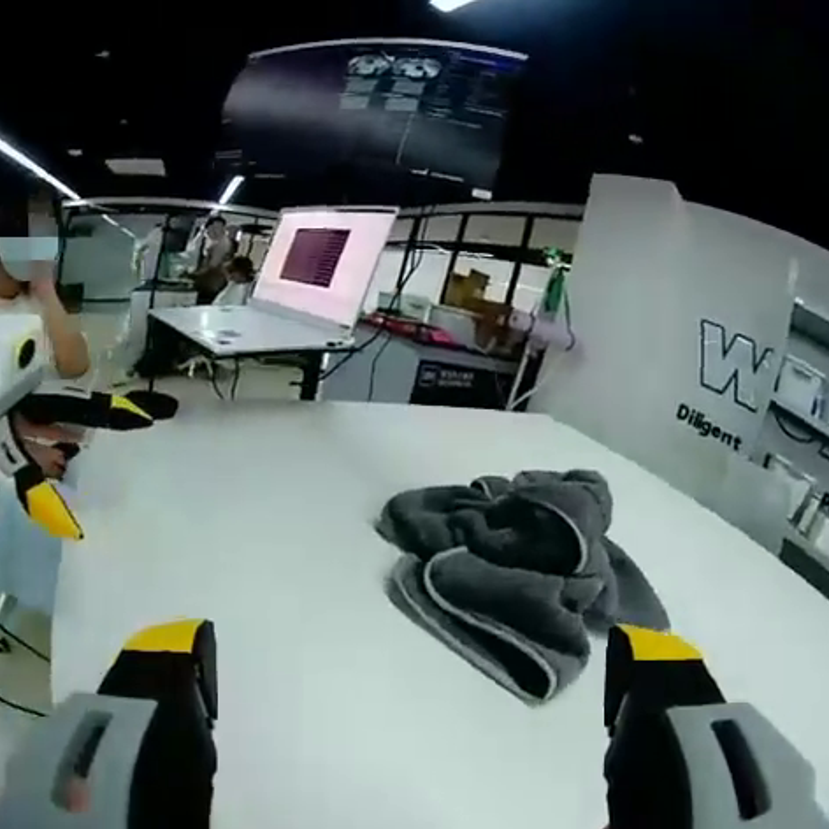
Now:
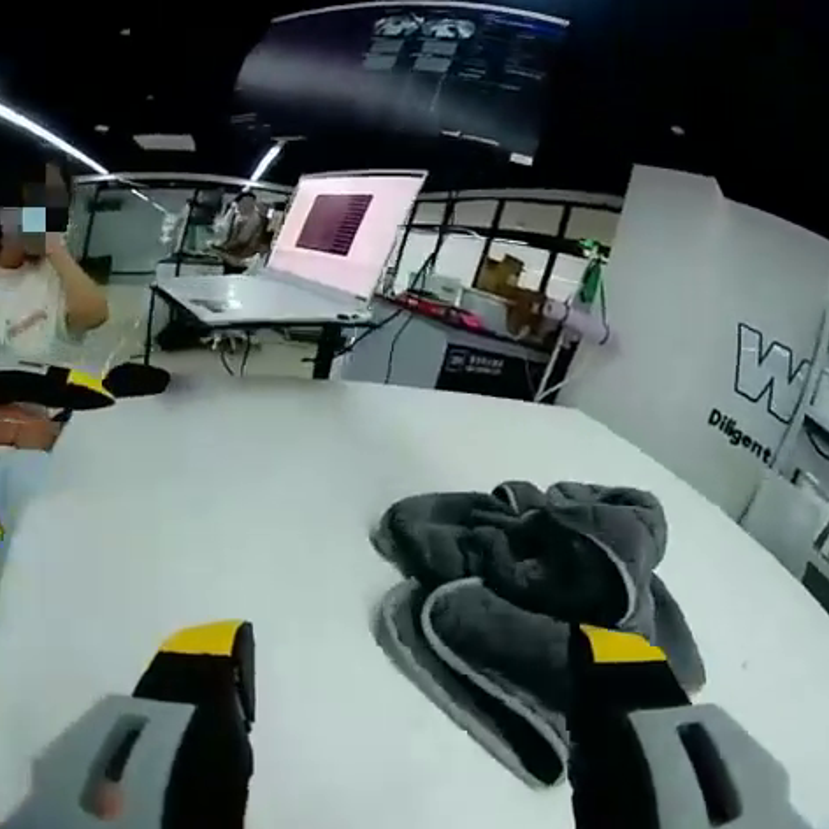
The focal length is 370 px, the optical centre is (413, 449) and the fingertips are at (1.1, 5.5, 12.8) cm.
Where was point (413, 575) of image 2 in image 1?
[412, 551]
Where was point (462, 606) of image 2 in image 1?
[454, 568]
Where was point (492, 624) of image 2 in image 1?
[478, 579]
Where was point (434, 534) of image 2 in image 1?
[426, 520]
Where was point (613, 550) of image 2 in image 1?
[566, 514]
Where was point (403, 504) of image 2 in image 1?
[398, 499]
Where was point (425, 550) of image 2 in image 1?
[421, 532]
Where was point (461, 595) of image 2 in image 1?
[452, 560]
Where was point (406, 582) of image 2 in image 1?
[407, 556]
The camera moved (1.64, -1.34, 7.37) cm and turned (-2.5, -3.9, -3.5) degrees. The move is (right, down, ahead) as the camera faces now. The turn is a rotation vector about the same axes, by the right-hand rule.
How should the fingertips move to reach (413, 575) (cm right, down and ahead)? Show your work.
Match in image 1: (412, 551)
Lens distortion: small
Without the rotation = (412, 551) rotated by (2.5, 3.9, 3.5) degrees = (431, 534)
Shift in y = 534 - 575 = -41 px
Pixels from centre = 534 - 449 = 85 px
Depth = (focal length * move down - pixels from centre * move ahead) / shift = (370 * (-1.34) - 85 * 7.37) / (-41) = (-495.8 - 626.45) / (-41) = -1122.25 / (-41) = 27.4 cm
Right of the camera ≈ 0.0 cm
Down from the camera ≈ 9.7 cm
Offset = (right, down, depth) - fingertips = (0.0, 9.7, 27.4) - (1.1, 5.5, 12.8) = (-1.1, 4.2, 14.6) cm
Between the fingers? no
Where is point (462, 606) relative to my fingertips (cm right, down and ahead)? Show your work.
Match in image 1: (454, 568)
Lens distortion: too large to triangulate
Estimated depth ≈ 22.2 cm
Right of the camera ≈ 3.2 cm
Down from the camera ≈ 10.1 cm
Offset = (right, down, depth) - fingertips = (3.2, 10.1, 22.2) - (1.1, 5.5, 12.8) = (2.1, 4.6, 9.4) cm
Between the fingers? no
